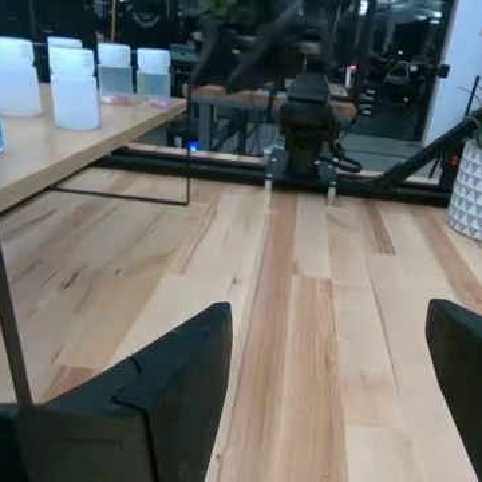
Wrist image vertical direction from the gripper axis for the small translucent bottle at (114, 52)	up
forward reach from fingertips to the small translucent bottle at (114, 52)	0.37 m
the small translucent bottle at (114, 52) offset from gripper (L/R)	left 0.19 m
